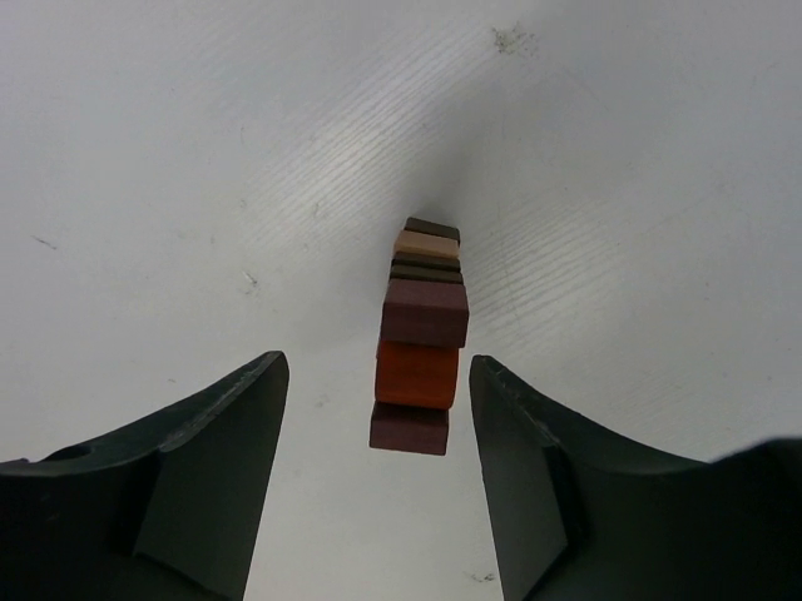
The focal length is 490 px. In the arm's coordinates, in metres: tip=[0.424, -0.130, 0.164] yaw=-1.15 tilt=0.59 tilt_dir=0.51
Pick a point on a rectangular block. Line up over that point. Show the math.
Rectangular block: pixel (421, 312)
Spot straight below the gripper: (384, 336)
Offset right in the image ≈ 0.013 m
Offset up in the image ≈ 0.010 m
Image right, in the arm's axes = (cos(yaw), sin(yaw)) = (cos(-1.15), sin(-1.15)) = (0.408, -0.913)
Image up, in the arm's axes = (-sin(yaw), cos(yaw)) = (0.913, 0.408)
Move = offset right × image right + offset up × image up = 0.013 × (0.408, -0.913) + 0.010 × (0.913, 0.408) = (0.014, -0.008) m
Target = tip + move = (0.424, -0.130) + (0.014, -0.008) = (0.438, -0.138) m
Length of the move = √(0.014² + (-0.008)²) = 0.016 m
Lined up before the move (within 0.02 m)? 0.016 < 0.02, so yes
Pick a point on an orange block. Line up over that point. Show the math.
Orange block: pixel (416, 374)
Spot straight below the gripper: (384, 336)
Offset right in the image ≈ 0.012 m
Offset up in the image ≈ -0.015 m
Image right, in the arm's axes = (cos(yaw), sin(yaw)) = (cos(-1.15), sin(-1.15)) = (0.408, -0.913)
Image up, in the arm's axes = (-sin(yaw), cos(yaw)) = (0.913, 0.408)
Move = offset right × image right + offset up × image up = 0.012 × (0.408, -0.913) + (-0.015) × (0.913, 0.408) = (-0.009, -0.017) m
Target = tip + move = (0.424, -0.130) + (-0.009, -0.017) = (0.415, -0.147) m
Length of the move = √((-0.009)² + (-0.017)²) = 0.019 m
Lined up before the move (within 0.02 m)? 0.019 < 0.02, so yes
